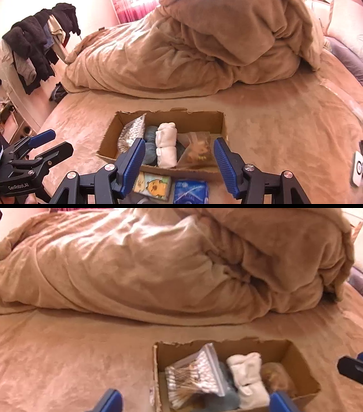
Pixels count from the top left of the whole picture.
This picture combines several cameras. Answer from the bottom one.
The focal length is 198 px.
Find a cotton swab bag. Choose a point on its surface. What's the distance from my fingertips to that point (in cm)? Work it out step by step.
Where the fingertips would meet: at (194, 391), depth ~ 13.1 cm
Cotton swab bag: at (192, 382), depth ~ 26.7 cm
Forward = object depth - fingertip depth = 26.7 - 13.1 = 13.6 cm
Right of the fingertips ~ -0.3 cm
Down from the fingertips ~ 2.5 cm
Total distance = sqrt(forward**2 + right**2 + down**2) = sqrt(13.6**2 + (-0.3)**2 + 2.5**2) = 13.8 cm
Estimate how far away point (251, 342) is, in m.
0.325
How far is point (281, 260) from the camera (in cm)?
34.4
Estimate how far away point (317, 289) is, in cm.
51.5
